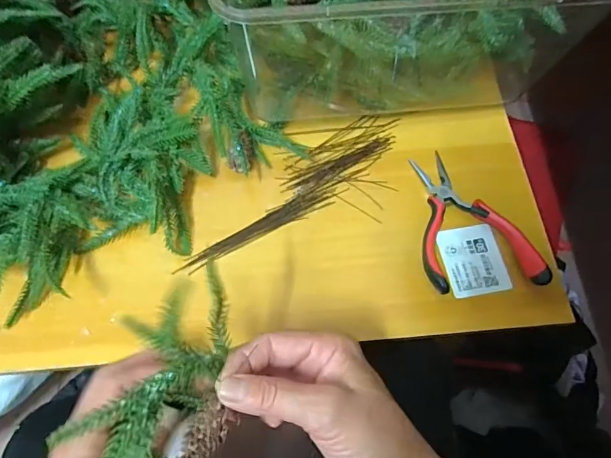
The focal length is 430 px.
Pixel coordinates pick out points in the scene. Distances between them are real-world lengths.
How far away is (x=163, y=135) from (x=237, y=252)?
0.119 metres

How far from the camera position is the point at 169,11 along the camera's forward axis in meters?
0.437

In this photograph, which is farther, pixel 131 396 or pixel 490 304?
pixel 490 304

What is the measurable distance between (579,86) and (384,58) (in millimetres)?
925

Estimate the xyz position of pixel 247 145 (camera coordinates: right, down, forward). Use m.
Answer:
(-0.052, -0.075, 0.389)

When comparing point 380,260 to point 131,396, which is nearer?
point 131,396

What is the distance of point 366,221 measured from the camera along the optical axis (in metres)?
0.381

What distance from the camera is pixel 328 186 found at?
0.393 metres

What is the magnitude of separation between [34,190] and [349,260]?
10.41 inches

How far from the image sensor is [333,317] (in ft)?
1.146

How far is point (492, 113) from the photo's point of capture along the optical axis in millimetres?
417

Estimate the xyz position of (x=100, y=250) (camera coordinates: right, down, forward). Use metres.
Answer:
(-0.175, 0.018, 0.369)

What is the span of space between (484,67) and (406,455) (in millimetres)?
352

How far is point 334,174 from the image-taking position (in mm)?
397

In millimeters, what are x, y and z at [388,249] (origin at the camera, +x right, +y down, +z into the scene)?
(71, 18, 370)

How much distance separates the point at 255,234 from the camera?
372mm

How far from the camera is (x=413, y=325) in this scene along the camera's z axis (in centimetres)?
34.0

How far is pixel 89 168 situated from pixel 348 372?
0.279m

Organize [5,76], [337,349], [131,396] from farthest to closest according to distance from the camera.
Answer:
[5,76], [337,349], [131,396]

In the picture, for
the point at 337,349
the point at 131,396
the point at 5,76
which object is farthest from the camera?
the point at 5,76

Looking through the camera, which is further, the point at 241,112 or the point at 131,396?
the point at 241,112

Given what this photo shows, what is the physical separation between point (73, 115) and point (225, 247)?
0.215 metres

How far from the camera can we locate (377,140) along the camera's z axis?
16.23 inches
